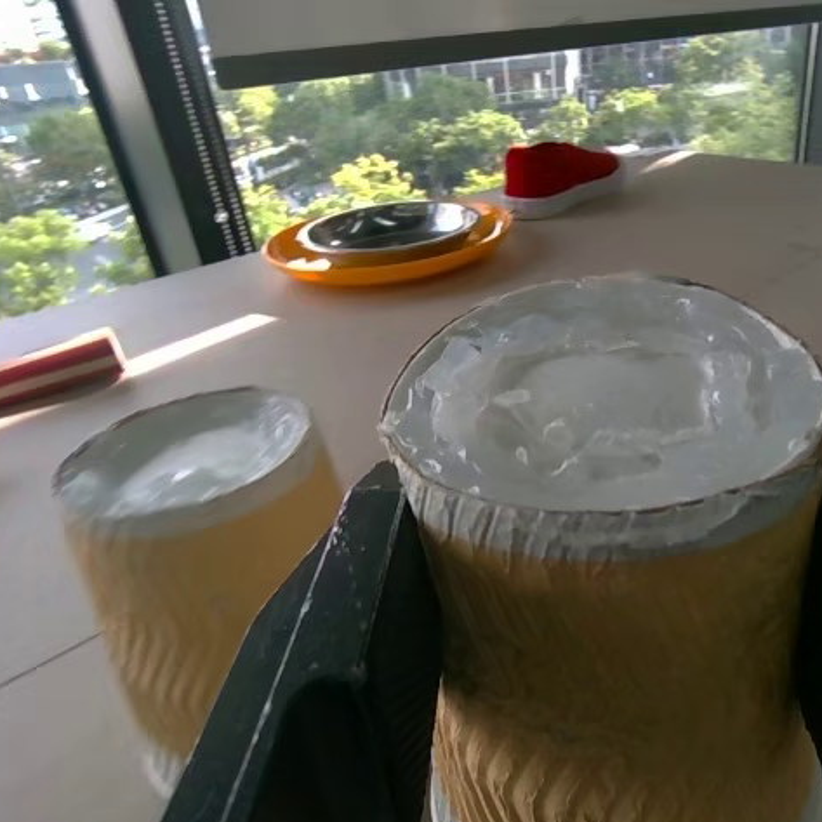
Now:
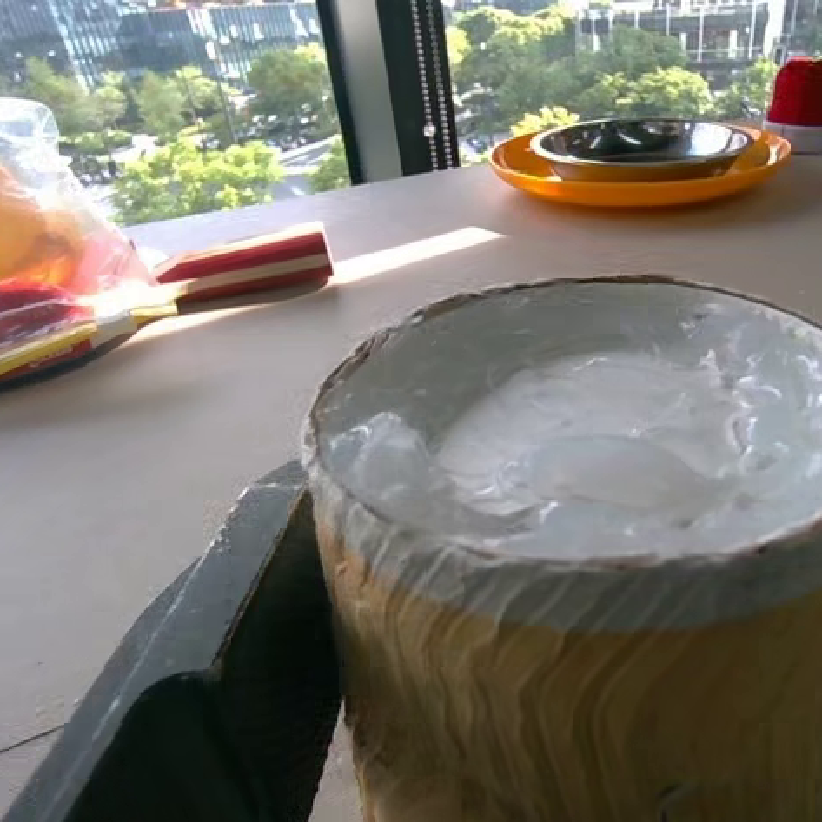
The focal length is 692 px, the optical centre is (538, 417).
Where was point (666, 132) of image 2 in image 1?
[415, 214]
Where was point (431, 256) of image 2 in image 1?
[213, 344]
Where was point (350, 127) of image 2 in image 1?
[138, 205]
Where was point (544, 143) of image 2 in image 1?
[311, 233]
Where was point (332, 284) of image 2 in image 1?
[124, 378]
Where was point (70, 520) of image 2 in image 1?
out of view
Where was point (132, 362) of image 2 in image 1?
out of view
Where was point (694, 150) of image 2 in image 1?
[438, 227]
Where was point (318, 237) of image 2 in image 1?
[105, 342]
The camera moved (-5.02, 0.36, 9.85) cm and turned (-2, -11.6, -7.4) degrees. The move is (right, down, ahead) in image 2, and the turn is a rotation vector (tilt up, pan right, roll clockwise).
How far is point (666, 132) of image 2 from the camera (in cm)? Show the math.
In image 1: (415, 214)
Lens distortion: small
With the camera's turn undone = (415, 214) rotated by (2, 11.6, 7.4) degrees = (584, 185)
Disparity in x = 584 − 666 = -82 px
Pixels from centre = 584 − 538 = 46 px
Depth = (focal length × move right − pixels from centre × move ahead) / disparity = (692 × (-5.02) − 46 × 9.85) / (-82) = (-3473.84 − 453.1) / (-82) = -3926.94 / (-82) = 47.9 cm
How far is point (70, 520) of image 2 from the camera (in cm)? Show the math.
In image 1: out of view, so can't triangulate
Estimated depth ≈ 18.2 cm
